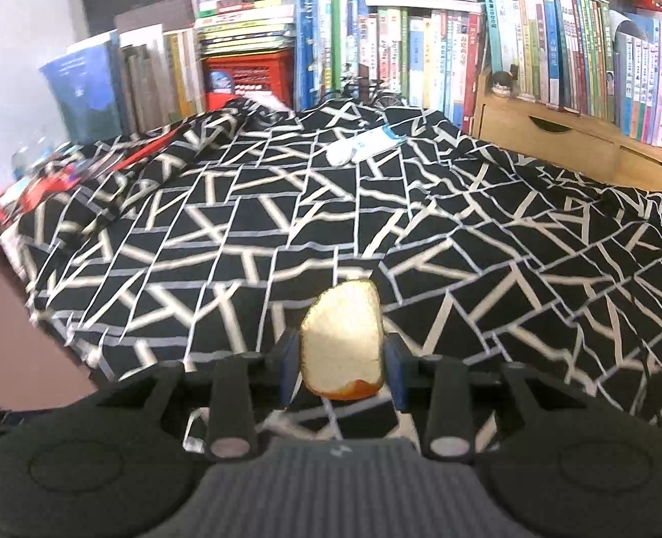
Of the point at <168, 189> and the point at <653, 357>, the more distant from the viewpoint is the point at <168, 189>.
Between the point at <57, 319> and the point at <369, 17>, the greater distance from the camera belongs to the point at <369, 17>.
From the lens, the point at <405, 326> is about 34.8 cm away.
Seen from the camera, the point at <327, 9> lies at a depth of 57.7 cm.
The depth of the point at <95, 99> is 54.2 cm.
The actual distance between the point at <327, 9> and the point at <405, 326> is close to 58.5 cm.
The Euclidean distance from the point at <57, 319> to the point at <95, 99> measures 41.6 cm.
